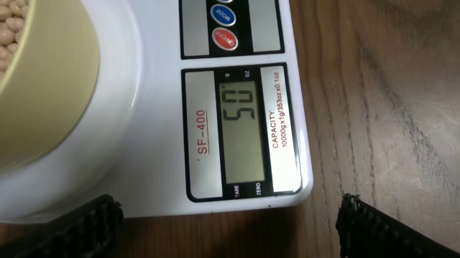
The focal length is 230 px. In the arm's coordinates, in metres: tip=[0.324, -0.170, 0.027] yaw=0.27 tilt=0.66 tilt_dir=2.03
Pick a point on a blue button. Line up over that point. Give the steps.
Blue button: pixel (223, 14)
Going straight down, the gripper lands at: (233, 206)
Offset right in the picture ~ -0.007 m
Offset up in the picture ~ 0.103 m
Picture right, in the arm's axes = (cos(yaw), sin(yaw)) = (cos(0.27), sin(0.27)) = (0.964, 0.267)
Picture up, in the arm's axes = (-sin(yaw), cos(yaw)) = (-0.267, 0.964)
Move = offset right * picture right + offset up * picture up = -0.007 * (0.964, 0.267) + 0.103 * (-0.267, 0.964) = (-0.034, 0.097) m
Goal = tip + move = (0.324, -0.170) + (-0.034, 0.097) = (0.290, -0.073) m
Length of the move = sqrt((-0.034)**2 + 0.097**2) = 0.103 m
Lined up to begin with (within 0.02 m)? 0.103 >= 0.02, so no
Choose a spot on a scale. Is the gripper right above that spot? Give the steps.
Scale: pixel (190, 128)
Going straight down, the gripper lands at: (233, 206)
Offset right in the picture ~ -0.022 m
Offset up in the picture ~ 0.037 m
Picture right, in the arm's axes = (cos(yaw), sin(yaw)) = (cos(0.27), sin(0.27)) = (0.964, 0.267)
Picture up, in the arm's axes = (-sin(yaw), cos(yaw)) = (-0.267, 0.964)
Move = offset right * picture right + offset up * picture up = -0.022 * (0.964, 0.267) + 0.037 * (-0.267, 0.964) = (-0.031, 0.030) m
Goal = tip + move = (0.324, -0.170) + (-0.031, 0.030) = (0.293, -0.140) m
Length of the move = sqrt((-0.031)**2 + 0.030**2) = 0.043 m
Lined up (within 0.02 m)? 0.043 >= 0.02, so no
